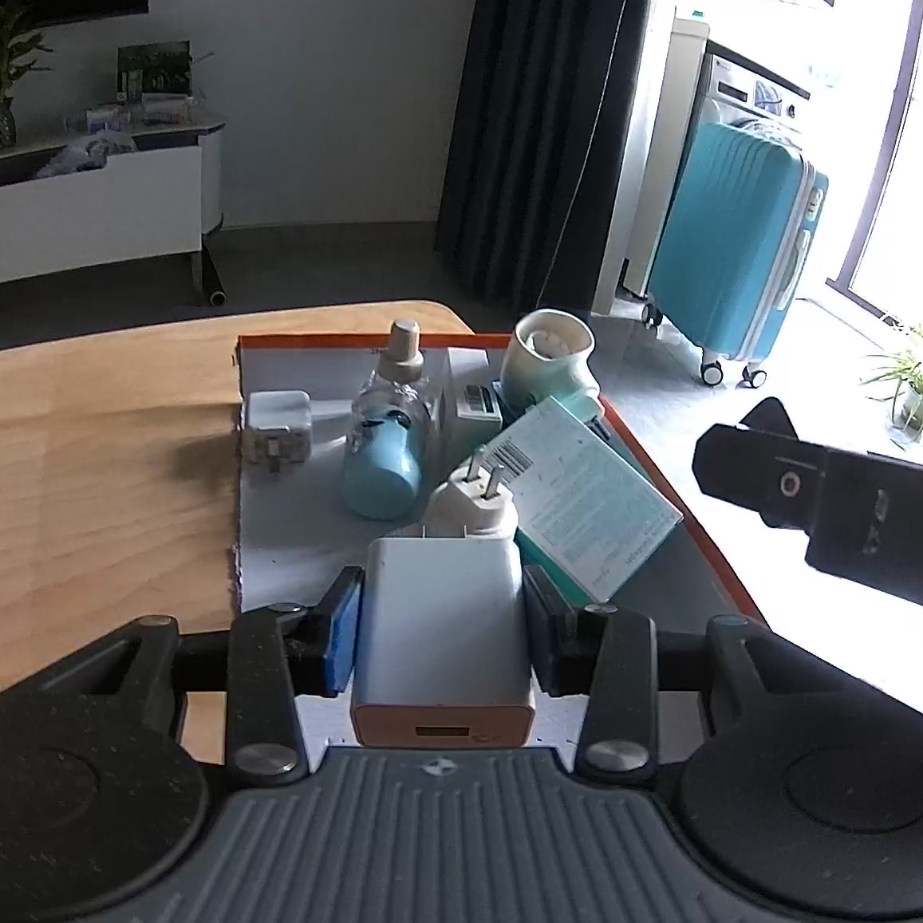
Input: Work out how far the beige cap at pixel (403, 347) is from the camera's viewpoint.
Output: about 354 millimeters
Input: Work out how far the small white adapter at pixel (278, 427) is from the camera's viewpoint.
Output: about 332 millimeters
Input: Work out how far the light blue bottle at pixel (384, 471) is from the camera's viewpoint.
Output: about 302 millimeters
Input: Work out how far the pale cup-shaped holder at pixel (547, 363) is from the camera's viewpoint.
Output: about 329 millimeters
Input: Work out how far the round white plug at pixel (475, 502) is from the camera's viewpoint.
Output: about 251 millimeters
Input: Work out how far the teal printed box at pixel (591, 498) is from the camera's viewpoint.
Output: about 293 millimeters
